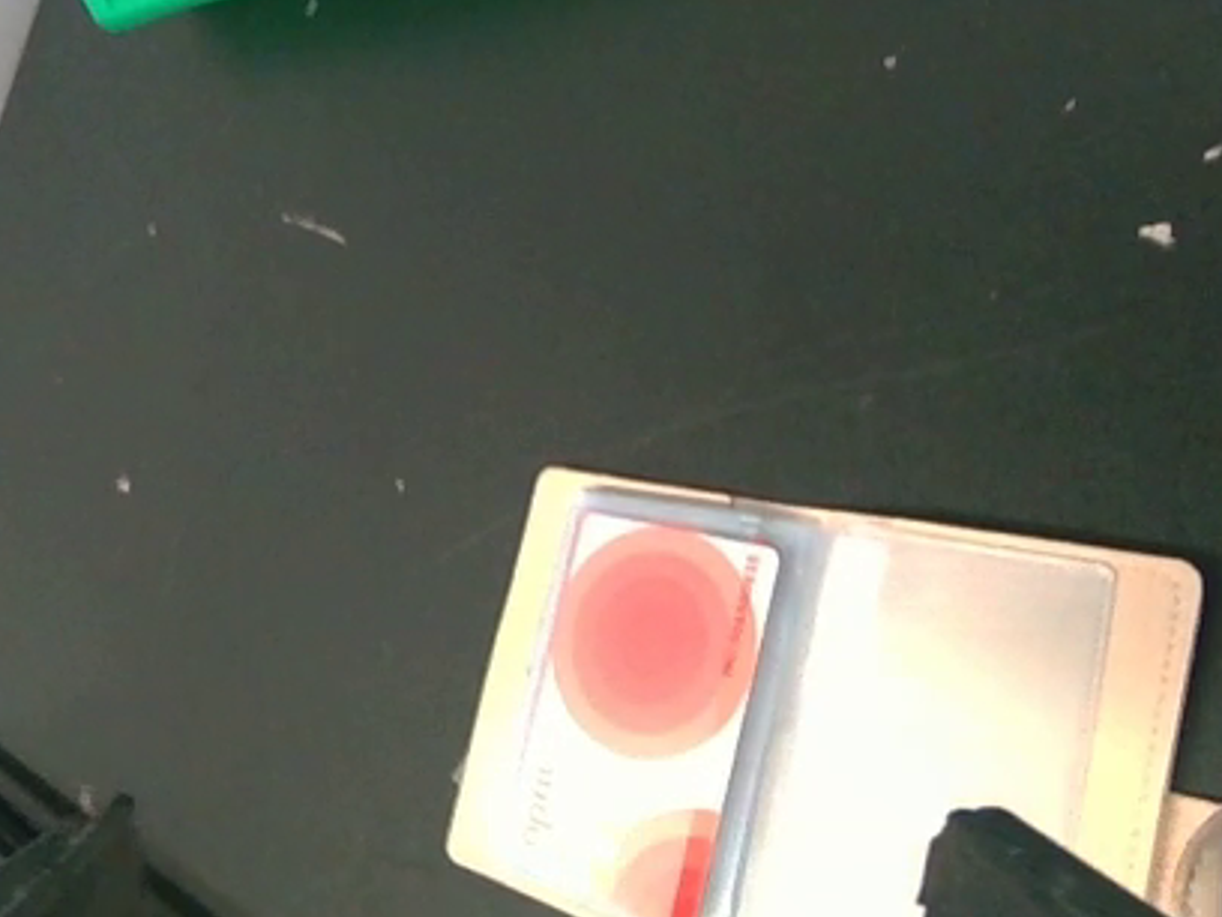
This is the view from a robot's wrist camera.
Checking the red-pink card against the open tan bifold wallet, the one with less depth is the open tan bifold wallet.
The length of the red-pink card is about 9 centimeters.
